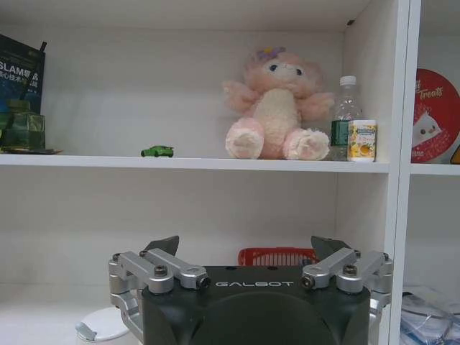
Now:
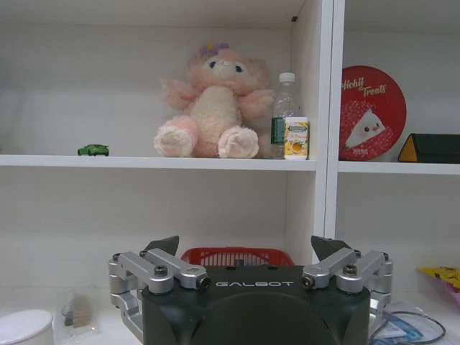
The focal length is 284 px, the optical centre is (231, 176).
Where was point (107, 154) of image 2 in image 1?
[171, 155]
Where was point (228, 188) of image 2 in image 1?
[279, 189]
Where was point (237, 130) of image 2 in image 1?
[308, 132]
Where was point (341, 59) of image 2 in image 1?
[415, 59]
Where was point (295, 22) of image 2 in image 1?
[351, 26]
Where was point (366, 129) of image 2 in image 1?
[423, 132]
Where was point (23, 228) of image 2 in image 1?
[77, 227]
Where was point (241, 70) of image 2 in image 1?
[301, 73]
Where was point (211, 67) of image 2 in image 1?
[272, 70]
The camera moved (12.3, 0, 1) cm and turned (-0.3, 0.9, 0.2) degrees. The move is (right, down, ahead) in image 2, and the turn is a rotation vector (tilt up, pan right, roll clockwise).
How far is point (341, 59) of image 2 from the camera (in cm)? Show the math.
Match in image 1: (415, 59)
Lens distortion: small
With the camera's turn undone = (415, 59) rotated by (0.3, -0.9, -0.2) degrees = (409, 58)
Parallax in x = 409 - 341 = 68 px
Pixels from centre = 409 - 231 = 178 px
Depth = (focal length * move right - pixels from centre * move ahead) / parallax = (284 * 12.3 - 178 * 1) / 68 = (3493.2 - 178) / 68 = 3315.2 / 68 = 48.8 cm
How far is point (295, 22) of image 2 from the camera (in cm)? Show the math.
Match in image 1: (351, 26)
Lens distortion: small
With the camera's turn undone = (351, 26) rotated by (0.3, -0.9, -0.2) degrees = (346, 25)
Parallax in x = 346 - 295 = 51 px
Pixels from centre = 346 - 231 = 115 px
Depth = (focal length * move right - pixels from centre * move ahead) / parallax = (284 * 12.3 - 115 * 1) / 51 = (3493.2 - 115) / 51 = 3378.2 / 51 = 66.2 cm
